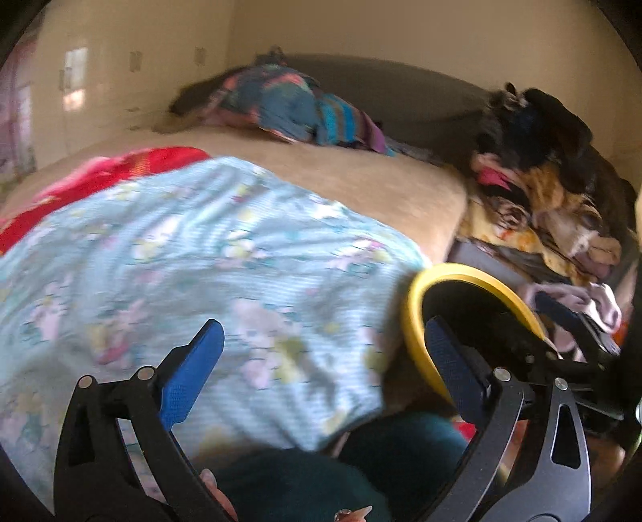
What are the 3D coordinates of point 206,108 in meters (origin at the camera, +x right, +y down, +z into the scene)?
(-0.722, -0.933, 1.239)

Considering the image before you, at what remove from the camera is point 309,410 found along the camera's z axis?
20.9cm

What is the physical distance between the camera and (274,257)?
380 millimetres

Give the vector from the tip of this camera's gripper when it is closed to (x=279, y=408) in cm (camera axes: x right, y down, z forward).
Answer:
(-3.8, 10.8, 6.6)

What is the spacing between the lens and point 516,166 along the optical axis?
0.73 meters

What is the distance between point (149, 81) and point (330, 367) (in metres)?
3.04

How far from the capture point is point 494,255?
2.969 ft

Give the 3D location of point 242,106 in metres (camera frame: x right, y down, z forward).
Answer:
(-0.429, -0.811, 1.120)

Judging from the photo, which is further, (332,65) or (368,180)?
(332,65)

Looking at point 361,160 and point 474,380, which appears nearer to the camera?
point 474,380

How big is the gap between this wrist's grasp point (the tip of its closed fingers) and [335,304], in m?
0.19

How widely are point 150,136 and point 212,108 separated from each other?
437 millimetres

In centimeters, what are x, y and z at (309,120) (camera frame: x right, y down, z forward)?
(-5.5, -65.6, 107.1)

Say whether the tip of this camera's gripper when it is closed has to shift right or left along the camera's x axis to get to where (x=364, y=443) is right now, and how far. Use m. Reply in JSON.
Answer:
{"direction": "right", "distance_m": 0.047}

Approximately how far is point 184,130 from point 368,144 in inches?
44.18

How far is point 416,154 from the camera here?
1.28 metres

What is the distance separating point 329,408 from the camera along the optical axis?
0.718ft

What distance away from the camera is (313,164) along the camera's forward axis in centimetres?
84.1

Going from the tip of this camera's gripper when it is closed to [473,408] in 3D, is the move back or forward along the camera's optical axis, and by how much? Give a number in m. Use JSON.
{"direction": "back", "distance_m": 0.069}

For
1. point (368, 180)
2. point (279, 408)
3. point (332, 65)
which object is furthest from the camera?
point (332, 65)

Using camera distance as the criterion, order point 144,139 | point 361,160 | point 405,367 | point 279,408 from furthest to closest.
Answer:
point 144,139
point 361,160
point 405,367
point 279,408

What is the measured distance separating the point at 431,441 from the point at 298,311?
220 millimetres

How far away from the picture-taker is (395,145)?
4.459 ft

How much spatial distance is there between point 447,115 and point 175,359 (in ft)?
5.63

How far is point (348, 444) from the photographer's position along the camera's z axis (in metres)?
0.21

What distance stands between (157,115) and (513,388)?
3.15 meters

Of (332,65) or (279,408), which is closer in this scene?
(279,408)
